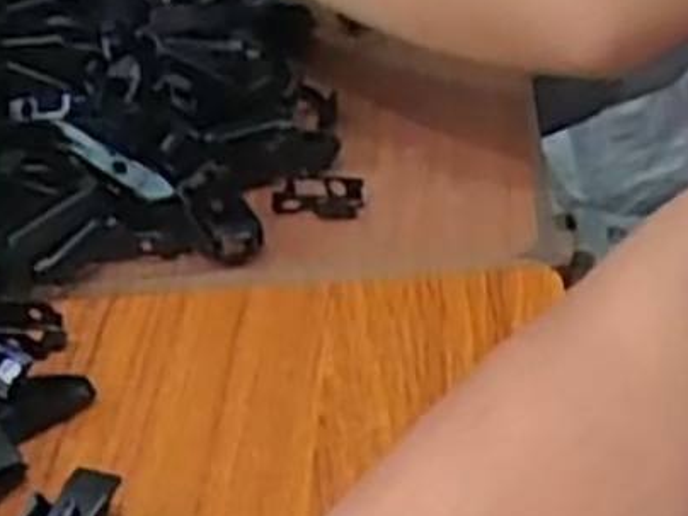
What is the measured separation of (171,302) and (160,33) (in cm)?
16.2

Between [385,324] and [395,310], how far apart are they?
10 millimetres

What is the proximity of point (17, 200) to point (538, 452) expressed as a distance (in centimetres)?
32.7

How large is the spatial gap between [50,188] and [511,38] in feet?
0.714

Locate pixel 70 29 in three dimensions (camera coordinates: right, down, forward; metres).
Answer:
(-0.138, -0.115, 0.645)

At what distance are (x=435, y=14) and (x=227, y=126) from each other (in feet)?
0.368

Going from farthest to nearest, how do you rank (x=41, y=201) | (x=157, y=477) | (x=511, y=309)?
(x=41, y=201) → (x=511, y=309) → (x=157, y=477)

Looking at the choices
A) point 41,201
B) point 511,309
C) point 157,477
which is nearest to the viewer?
point 157,477

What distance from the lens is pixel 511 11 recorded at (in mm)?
578

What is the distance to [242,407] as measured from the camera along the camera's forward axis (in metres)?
0.469

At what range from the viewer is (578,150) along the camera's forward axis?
0.794 m

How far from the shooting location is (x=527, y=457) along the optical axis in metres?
0.315

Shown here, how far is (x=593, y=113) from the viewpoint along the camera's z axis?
0.787 metres

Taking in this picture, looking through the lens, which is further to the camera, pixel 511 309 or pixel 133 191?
pixel 133 191

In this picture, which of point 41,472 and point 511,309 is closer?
point 41,472

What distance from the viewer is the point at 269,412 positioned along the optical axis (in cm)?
46.4

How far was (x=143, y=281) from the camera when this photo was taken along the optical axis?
0.546 metres

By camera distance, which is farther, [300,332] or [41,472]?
[300,332]

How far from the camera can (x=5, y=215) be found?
563 millimetres

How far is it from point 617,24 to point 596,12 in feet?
0.034

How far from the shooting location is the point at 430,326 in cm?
49.5

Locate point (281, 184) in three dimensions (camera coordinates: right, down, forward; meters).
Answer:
(-0.029, -0.034, 0.591)

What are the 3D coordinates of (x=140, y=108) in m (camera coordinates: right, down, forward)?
(-0.095, -0.070, 0.596)
